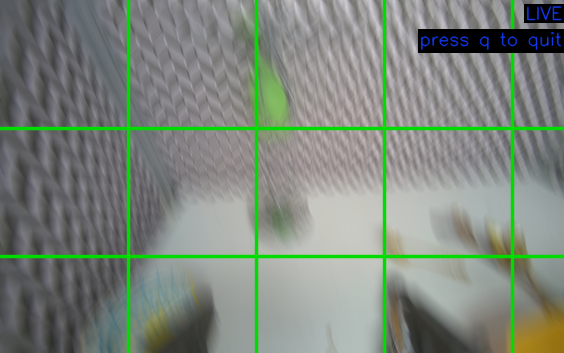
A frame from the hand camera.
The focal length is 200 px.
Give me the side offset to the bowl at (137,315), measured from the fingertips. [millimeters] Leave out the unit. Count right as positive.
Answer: -236
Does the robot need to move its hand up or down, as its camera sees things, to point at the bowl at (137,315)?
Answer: down
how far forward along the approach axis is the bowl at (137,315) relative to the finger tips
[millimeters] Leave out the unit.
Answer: 116
